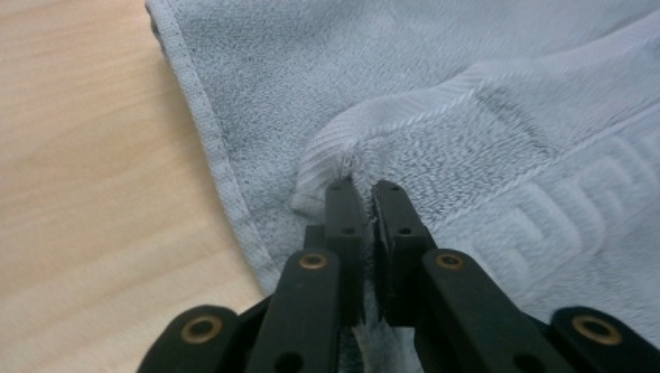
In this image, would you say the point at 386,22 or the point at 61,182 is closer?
the point at 61,182

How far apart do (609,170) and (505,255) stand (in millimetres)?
79

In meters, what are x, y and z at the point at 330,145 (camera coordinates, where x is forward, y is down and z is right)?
(0.104, -0.013, 0.001)

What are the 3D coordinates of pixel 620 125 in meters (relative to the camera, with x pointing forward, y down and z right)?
(0.162, -0.029, 0.141)

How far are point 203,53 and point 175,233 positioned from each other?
61 mm

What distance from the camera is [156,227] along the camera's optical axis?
0.350 ft

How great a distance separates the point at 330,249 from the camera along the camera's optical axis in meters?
0.08

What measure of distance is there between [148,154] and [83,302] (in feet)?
0.17

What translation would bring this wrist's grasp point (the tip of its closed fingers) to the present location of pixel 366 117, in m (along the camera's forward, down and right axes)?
(0.006, -0.031, 0.003)

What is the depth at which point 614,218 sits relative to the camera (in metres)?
0.12

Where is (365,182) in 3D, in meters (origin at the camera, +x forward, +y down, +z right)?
(0.102, -0.001, 0.011)

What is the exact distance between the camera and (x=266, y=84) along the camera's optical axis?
122 mm

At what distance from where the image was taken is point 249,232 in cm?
9.1

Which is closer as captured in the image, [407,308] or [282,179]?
[407,308]

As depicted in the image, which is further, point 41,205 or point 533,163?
point 533,163

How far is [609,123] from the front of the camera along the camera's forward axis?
0.16 meters

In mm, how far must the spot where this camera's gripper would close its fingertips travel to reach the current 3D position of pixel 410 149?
26

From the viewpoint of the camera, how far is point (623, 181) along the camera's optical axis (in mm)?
136

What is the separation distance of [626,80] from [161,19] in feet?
0.74

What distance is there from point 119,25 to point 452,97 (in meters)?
0.15

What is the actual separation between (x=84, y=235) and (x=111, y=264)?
13 mm

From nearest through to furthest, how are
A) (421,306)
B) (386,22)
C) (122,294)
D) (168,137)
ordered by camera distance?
(421,306) < (122,294) < (168,137) < (386,22)

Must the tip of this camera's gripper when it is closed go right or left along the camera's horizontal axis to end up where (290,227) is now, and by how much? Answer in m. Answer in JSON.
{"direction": "left", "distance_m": 0.021}

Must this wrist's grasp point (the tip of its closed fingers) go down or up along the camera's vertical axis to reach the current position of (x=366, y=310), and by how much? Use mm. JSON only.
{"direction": "down", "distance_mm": 25}

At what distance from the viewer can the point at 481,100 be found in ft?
0.47

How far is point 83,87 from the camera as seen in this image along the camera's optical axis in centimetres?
12.7

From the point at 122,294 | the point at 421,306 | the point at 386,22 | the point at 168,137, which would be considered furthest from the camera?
the point at 386,22
